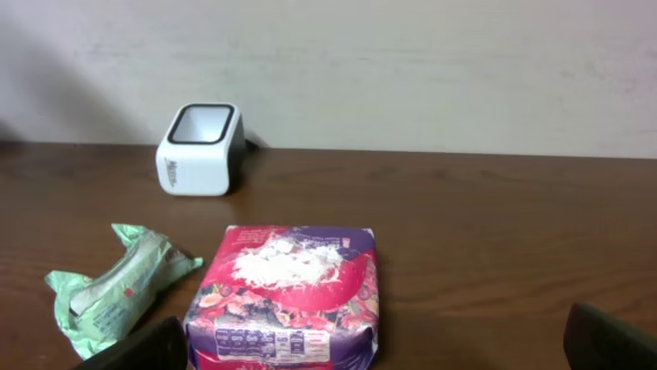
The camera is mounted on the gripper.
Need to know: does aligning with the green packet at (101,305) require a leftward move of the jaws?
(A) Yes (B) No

A

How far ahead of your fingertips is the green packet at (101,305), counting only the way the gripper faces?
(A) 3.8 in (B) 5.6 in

B

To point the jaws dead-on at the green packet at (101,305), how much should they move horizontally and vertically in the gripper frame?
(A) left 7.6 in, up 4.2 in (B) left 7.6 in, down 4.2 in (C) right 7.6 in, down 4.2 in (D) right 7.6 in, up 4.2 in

B

